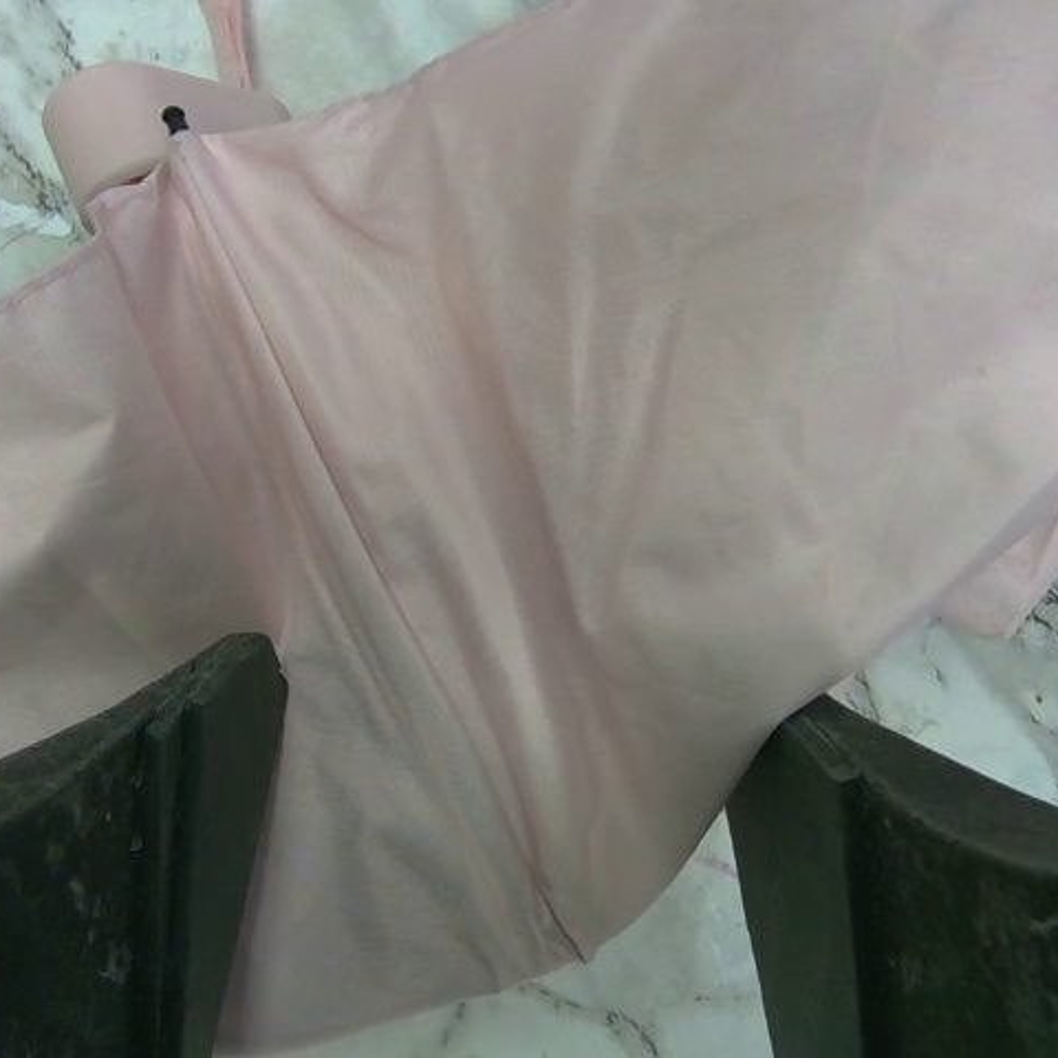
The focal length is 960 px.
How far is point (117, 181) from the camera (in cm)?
16.4
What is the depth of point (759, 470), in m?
0.120
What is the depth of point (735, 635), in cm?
11.9
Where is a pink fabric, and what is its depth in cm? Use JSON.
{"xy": [574, 375], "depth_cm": 12.6}
